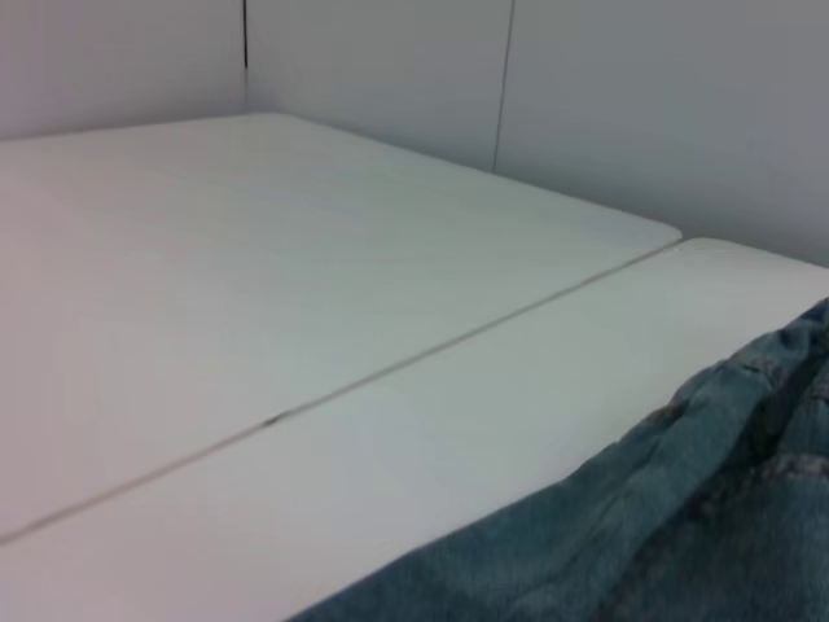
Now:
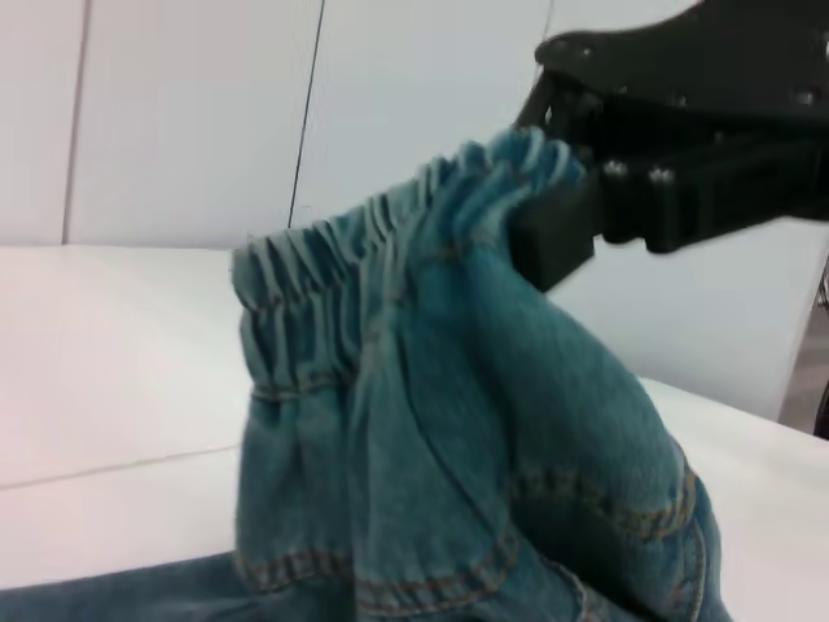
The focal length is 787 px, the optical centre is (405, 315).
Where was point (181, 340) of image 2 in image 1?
[87, 280]
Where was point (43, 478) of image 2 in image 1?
out of view
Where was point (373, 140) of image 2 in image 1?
out of view
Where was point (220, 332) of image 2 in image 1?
[144, 256]
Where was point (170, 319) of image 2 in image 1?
[77, 245]
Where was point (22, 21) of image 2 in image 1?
out of view
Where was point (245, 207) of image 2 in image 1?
[182, 61]
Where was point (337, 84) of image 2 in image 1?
out of view
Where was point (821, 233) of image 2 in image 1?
out of view
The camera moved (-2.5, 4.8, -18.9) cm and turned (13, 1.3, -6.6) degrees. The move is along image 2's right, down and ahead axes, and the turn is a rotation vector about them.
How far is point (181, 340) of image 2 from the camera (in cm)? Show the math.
In image 1: (87, 280)
Lens distortion: small
Corrected for the turn = (87, 280) rotated by (-13, -1.3, 6.6) degrees = (58, 422)
Disparity in x = 58 - 181 = -123 px
Pixels from centre = 58 - 405 = -347 px
Depth = (focal length * move right - pixels from centre * move ahead) / disparity = (787 * (-2.5) - (-347) * (-18.9)) / (-123) = (-1967.5 - 6558.3) / (-123) = -8525.8 / (-123) = 69.3 cm
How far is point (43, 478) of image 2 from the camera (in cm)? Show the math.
In image 1: out of view, so can't triangulate
Depth by eye: about 41.5 cm
